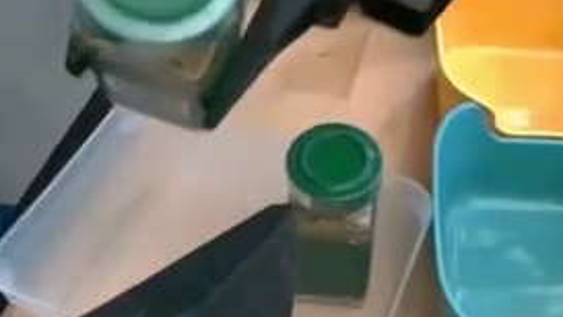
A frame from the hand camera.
Tell me how far into the scene the spot at <337, 110> sits, measured from the camera. Reply in plain English.
It's roughly 472 mm from the lens.
Quick check: how far is the spot at <528, 283> from the spot at <9, 60>? Reply in plain English.
1503 mm
What is the depth separation between the spot at <291, 171> and the spot at <157, 225>, the farther of the two? Reply in plain English.
By about 114 mm.
